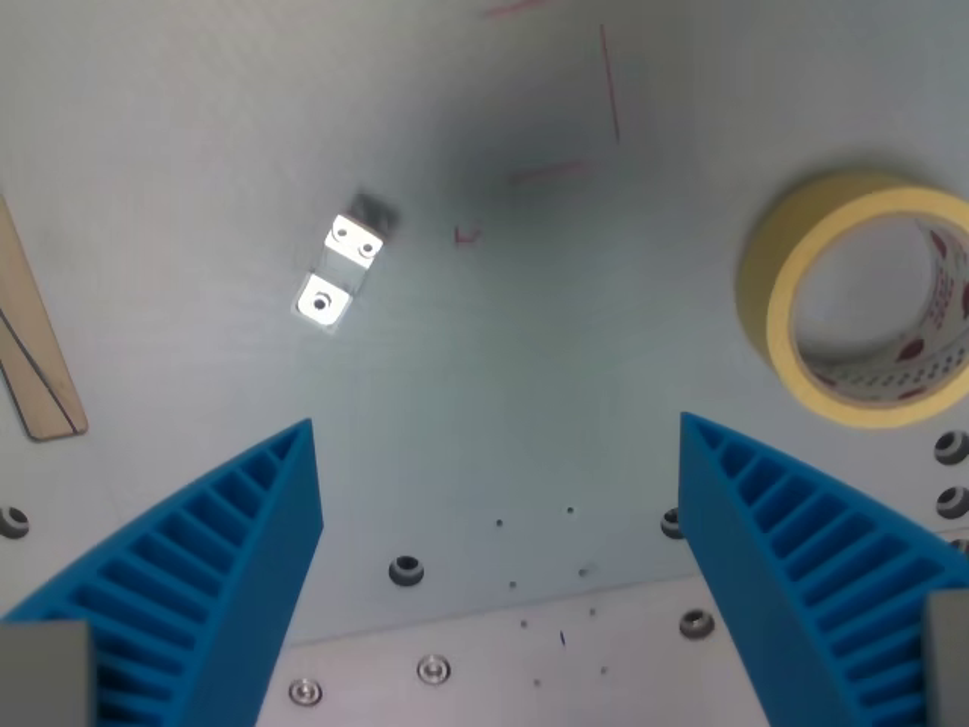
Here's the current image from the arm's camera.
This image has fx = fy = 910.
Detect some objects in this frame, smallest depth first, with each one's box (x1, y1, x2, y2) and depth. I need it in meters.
1. yellow masking tape roll: [736, 173, 969, 429], 0.392 m
2. wooden stick: [0, 197, 88, 441], 0.426 m

